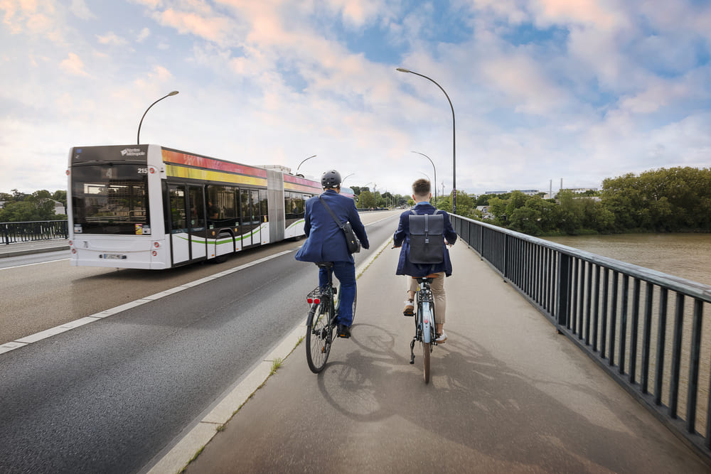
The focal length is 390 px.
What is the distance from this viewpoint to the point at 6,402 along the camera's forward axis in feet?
10.4

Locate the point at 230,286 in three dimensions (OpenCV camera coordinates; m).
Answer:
(-2.51, 0.99, 7.78)

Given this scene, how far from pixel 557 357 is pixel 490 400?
124 centimetres

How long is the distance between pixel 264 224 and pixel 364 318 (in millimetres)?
9904

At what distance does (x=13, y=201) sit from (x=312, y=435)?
280 feet

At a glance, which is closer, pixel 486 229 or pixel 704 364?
pixel 704 364

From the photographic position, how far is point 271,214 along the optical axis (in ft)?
48.9

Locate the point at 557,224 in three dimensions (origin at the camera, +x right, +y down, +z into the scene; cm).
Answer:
(3636, -231, 6969)

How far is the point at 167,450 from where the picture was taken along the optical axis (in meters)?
2.42

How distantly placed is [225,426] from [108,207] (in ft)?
25.4

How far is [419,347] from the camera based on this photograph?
4.01 meters

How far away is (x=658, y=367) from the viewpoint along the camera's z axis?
263 centimetres

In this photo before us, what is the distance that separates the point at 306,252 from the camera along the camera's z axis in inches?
145

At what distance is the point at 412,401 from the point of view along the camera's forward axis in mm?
2930

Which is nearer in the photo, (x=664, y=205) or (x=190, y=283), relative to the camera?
(x=190, y=283)

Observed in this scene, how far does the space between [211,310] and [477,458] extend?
4717mm

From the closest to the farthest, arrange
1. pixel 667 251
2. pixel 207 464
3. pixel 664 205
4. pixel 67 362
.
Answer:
pixel 207 464 < pixel 67 362 < pixel 667 251 < pixel 664 205

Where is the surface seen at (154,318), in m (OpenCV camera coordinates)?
(-2.90, 1.17, 5.57)

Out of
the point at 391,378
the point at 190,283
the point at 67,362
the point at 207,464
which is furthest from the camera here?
the point at 190,283

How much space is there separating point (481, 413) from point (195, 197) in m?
9.00

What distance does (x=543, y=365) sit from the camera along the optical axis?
11.7 ft

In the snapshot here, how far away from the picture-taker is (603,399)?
2.92 m
